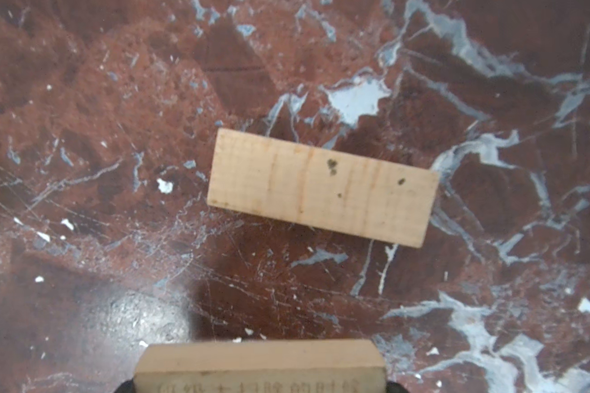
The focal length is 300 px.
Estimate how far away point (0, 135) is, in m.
0.118
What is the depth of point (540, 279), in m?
0.119
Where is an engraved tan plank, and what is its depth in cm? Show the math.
Pixel: (347, 193)
Endpoints: (212, 166), (430, 210)
Apparent size = √((430 − 212)² + (210 − 166)²) = 222 px
Actual size ≈ 7.5 cm
Depth = focal length × actual size ÷ apparent size = 300 × 7.5 ÷ 222 = 10.1 cm
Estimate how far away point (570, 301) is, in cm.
12.0
